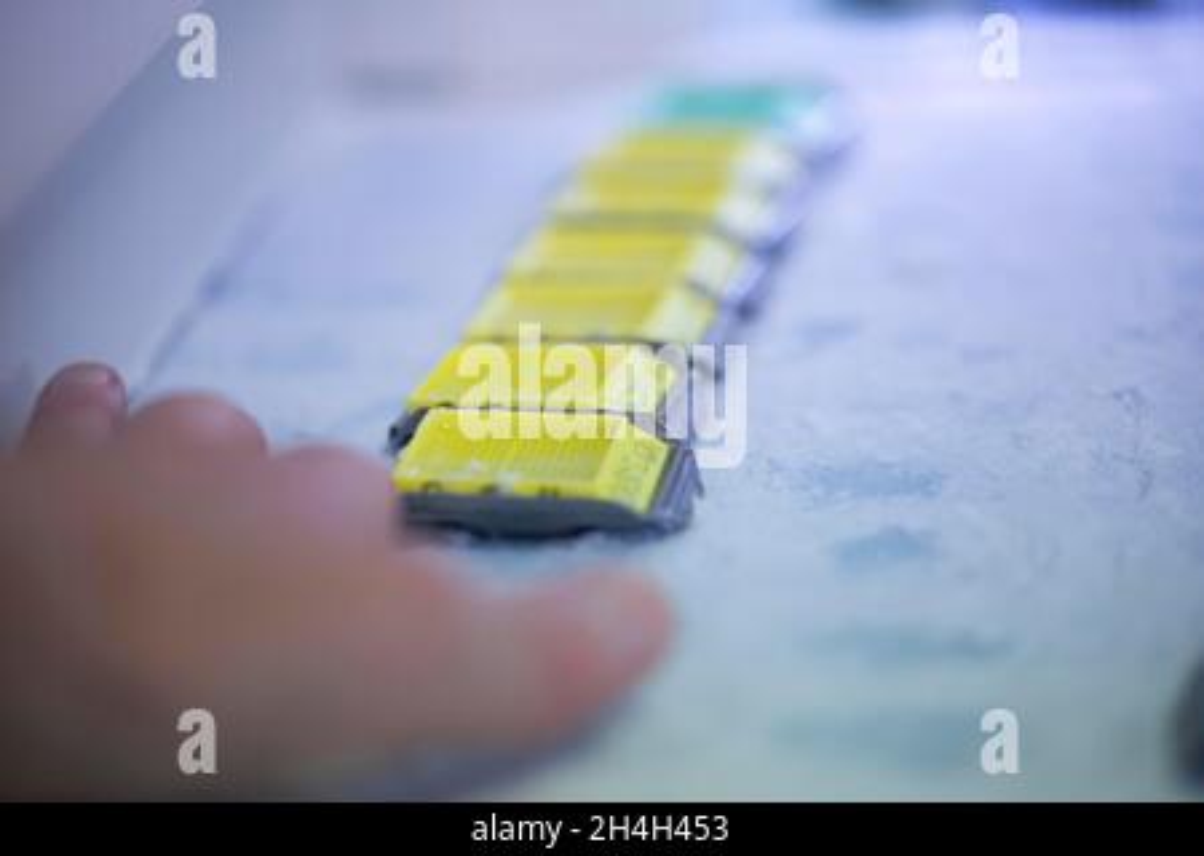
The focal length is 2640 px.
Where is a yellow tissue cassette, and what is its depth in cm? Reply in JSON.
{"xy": [541, 474], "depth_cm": 34.5}
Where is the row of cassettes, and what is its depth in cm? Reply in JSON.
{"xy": [614, 319], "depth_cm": 40.3}
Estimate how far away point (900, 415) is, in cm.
37.1
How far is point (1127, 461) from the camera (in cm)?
35.0
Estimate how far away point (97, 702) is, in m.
0.301
